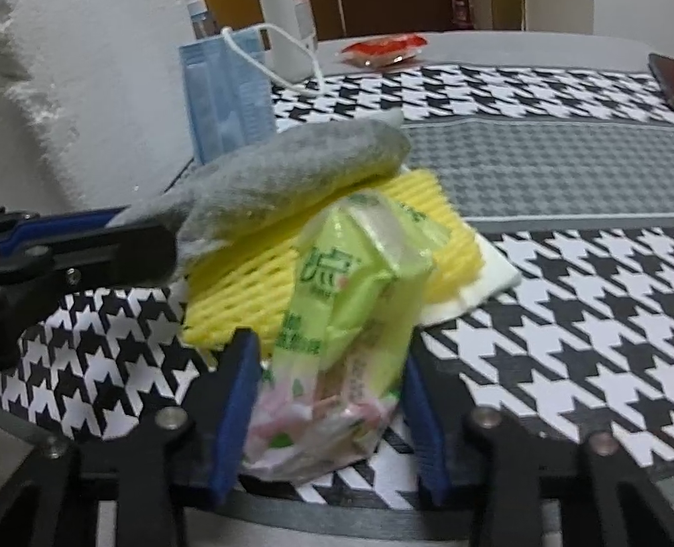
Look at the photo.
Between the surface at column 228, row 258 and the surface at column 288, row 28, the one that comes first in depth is the surface at column 228, row 258.
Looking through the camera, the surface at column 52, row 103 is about 144 mm away.
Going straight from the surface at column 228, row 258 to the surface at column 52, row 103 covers 116 mm.
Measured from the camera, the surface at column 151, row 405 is 135 mm away.
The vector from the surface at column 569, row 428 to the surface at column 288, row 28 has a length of 370 mm.
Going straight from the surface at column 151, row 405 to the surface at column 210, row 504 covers 78 mm.
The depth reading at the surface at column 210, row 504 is 70 mm.
